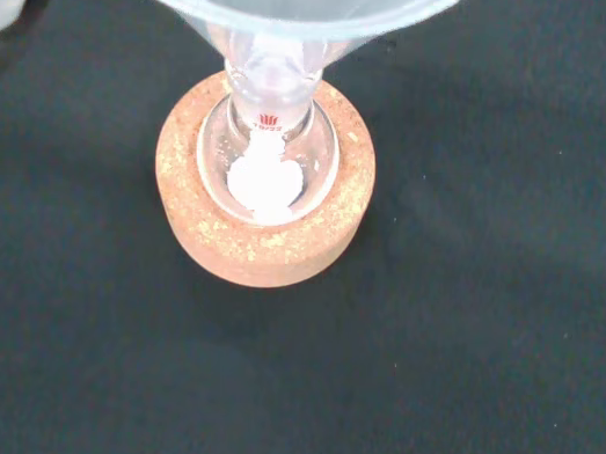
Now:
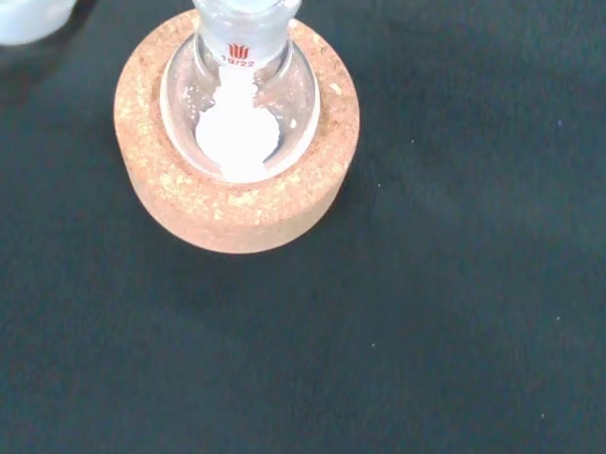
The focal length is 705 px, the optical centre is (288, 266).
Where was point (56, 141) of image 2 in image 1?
[103, 193]
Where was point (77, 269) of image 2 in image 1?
[126, 307]
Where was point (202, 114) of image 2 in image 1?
[232, 164]
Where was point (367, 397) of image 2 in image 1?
[393, 414]
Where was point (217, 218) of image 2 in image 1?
[251, 259]
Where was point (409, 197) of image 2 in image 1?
[423, 228]
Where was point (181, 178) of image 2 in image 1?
[217, 225]
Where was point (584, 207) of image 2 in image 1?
[586, 231]
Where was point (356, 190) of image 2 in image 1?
[374, 224]
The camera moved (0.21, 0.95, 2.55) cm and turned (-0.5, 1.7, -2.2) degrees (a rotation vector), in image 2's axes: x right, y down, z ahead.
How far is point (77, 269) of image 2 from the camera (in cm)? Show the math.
In image 1: (126, 307)
Lens distortion: small
With the camera's turn undone = (126, 307) rotated by (0.5, -1.7, 2.2) degrees = (103, 294)
Disparity in x = 103 − 77 = 26 px
Pixels from centre = 103 − 288 = -185 px
Depth = (focal length × move right − pixels from centre × move ahead) / disparity = (705 × 0.21 − (-185) × 2.55) / 26 = (148.05 − (-471.75)) / 26 = 619.8 / 26 = 23.8 cm
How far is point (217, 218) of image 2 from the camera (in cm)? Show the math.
In image 1: (251, 259)
Lens distortion: small
With the camera's turn undone = (251, 259) rotated by (0.5, -1.7, 2.2) degrees = (230, 251)
Disparity in y = 251 − 218 = 33 px
Pixels from centre = 251 − 266 = -15 px
Depth = (focal length × move down − pixels from centre × move ahead) / disparity = (705 × 0.95 − (-15) × 2.55) / 33 = (669.75 − (-38.25)) / 33 = 708 / 33 = 21.5 cm
